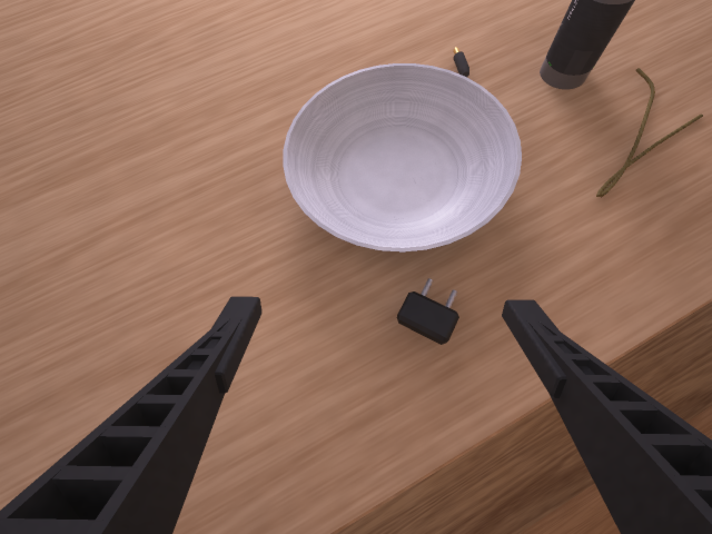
A string stretched from the spot at <339, 187> to the bowl at <402, 157> would measure 62 millimetres.
From the lens, the spot at <339, 187> is about 293 millimetres away.
From the look of it, the spot at <556, 240> is 264 millimetres from the camera.
Measured from the camera, the farther of the spot at <59, 135> and the bottle at <582, 40> is the spot at <59, 135>.
The picture puts the bowl at <402, 157> at a depth of 301 millimetres.
Comparing the charger at <428, 315> with the spot at <85, 32>, the nearer to the camera is the charger at <428, 315>.
In camera coordinates, the plug at <461, 62> has a depth of 332 millimetres.
The distance from the camera to the spot at <523, 162> is 294 millimetres.
